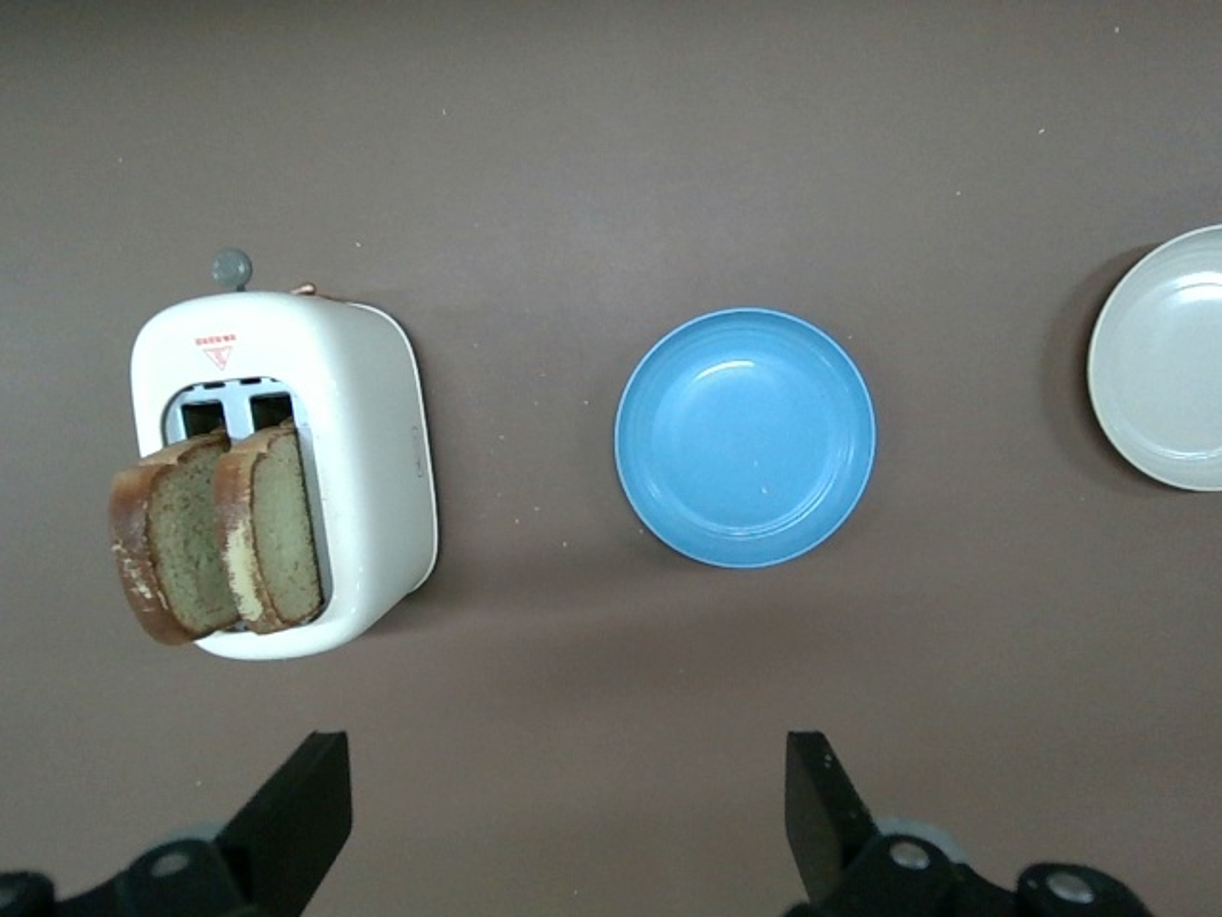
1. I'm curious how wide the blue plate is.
Around 0.197 m across.
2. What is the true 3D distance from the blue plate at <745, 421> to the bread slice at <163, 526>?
0.395 m or so.
